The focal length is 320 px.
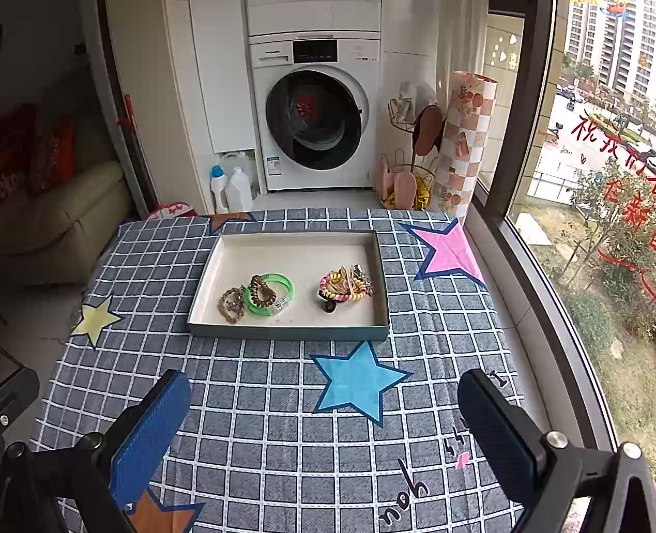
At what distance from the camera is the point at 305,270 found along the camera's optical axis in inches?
21.22

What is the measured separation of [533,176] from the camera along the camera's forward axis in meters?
1.082

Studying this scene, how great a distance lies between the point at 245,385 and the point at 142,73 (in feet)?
4.076

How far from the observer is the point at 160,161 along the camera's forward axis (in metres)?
1.189

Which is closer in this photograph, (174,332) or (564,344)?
(174,332)

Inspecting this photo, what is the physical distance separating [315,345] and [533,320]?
37.37 inches

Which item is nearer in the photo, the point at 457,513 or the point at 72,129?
the point at 457,513

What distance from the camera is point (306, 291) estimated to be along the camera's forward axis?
50.6cm

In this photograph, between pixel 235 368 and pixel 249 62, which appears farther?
pixel 249 62

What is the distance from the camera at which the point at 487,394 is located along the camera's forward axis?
8.7cm

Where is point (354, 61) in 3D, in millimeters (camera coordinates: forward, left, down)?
(1225, -124, -930)

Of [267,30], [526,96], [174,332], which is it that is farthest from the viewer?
[267,30]

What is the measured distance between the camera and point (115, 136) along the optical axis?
111.6cm

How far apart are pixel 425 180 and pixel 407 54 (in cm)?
68.2

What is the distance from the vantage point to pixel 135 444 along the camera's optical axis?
2.62 inches

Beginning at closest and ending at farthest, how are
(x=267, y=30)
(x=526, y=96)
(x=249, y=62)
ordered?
1. (x=526, y=96)
2. (x=267, y=30)
3. (x=249, y=62)

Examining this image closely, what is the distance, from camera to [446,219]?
0.646m

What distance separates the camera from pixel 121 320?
0.465 m

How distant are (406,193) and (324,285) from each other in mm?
1128

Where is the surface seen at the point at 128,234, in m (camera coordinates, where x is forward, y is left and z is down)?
(0.636, 0.464, -0.080)

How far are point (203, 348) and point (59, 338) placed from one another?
47.72 inches

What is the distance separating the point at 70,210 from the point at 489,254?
178.9 centimetres

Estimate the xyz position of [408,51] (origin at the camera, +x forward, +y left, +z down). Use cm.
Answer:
(128.4, -40.2, -107.0)
